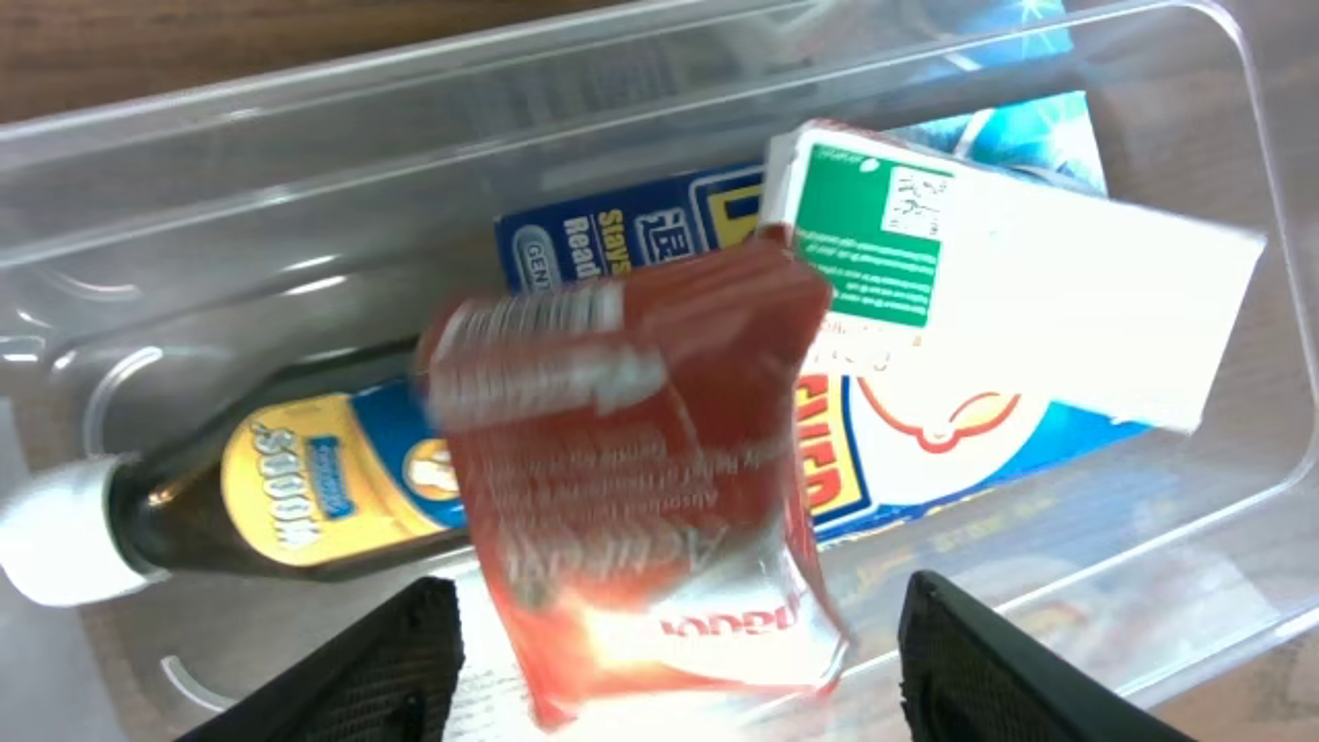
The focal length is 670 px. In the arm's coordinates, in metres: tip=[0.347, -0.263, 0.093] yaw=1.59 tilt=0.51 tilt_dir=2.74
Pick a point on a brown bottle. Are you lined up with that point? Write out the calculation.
Brown bottle: at (271, 479)
Going straight down, the gripper lands at: (586, 491)
Error right in the image ≈ -0.071 m
Error up in the image ≈ 0.011 m
Image right, in the arm's axes = (cos(yaw), sin(yaw)) = (cos(1.59), sin(1.59)) = (-0.019, 1.000)
Image up, in the arm's axes = (-sin(yaw), cos(yaw)) = (-1.000, -0.019)
Move = error right × image right + error up × image up = -0.071 × (-0.019, 1.000) + 0.011 × (-1.000, -0.019) = (-0.010, -0.071) m
New position = tip + move = (0.347, -0.263) + (-0.010, -0.071) = (0.337, -0.334) m
Distance to move = √((-0.010)² + (-0.071)²) = 0.072 m
Lined up (within 0.02 m)? 0.072 ≥ 0.02, so no
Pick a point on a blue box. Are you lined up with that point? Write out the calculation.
Blue box: at (969, 464)
Going straight down, the gripper lands at: (586, 491)
Error right in the image ≈ 0.087 m
Error up in the image ≈ 0.013 m
Image right, in the arm's axes = (cos(yaw), sin(yaw)) = (cos(1.59), sin(1.59)) = (-0.019, 1.000)
Image up, in the arm's axes = (-sin(yaw), cos(yaw)) = (-1.000, -0.019)
Move = error right × image right + error up × image up = 0.087 × (-0.019, 1.000) + 0.013 × (-1.000, -0.019) = (-0.015, 0.087) m
New position = tip + move = (0.347, -0.263) + (-0.015, 0.087) = (0.332, -0.176) m
Distance to move = √((-0.015)² + 0.087²) = 0.088 m
Lined up (within 0.02 m)? 0.088 ≥ 0.02, so no
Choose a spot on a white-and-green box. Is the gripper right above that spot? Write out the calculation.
White-and-green box: at (1031, 291)
Going straight down, the gripper lands at: (586, 491)
Error right in the image ≈ 0.096 m
Error up in the image ≈ 0.054 m
Image right, in the arm's axes = (cos(yaw), sin(yaw)) = (cos(1.59), sin(1.59)) = (-0.019, 1.000)
Image up, in the arm's axes = (-sin(yaw), cos(yaw)) = (-1.000, -0.019)
Move = error right × image right + error up × image up = 0.096 × (-0.019, 1.000) + 0.054 × (-1.000, -0.019) = (-0.056, 0.095) m
New position = tip + move = (0.347, -0.263) + (-0.056, 0.095) = (0.291, -0.168) m
Distance to move = √((-0.056)² + 0.095²) = 0.110 m
Lined up (within 0.02 m)? 0.110 ≥ 0.02, so no
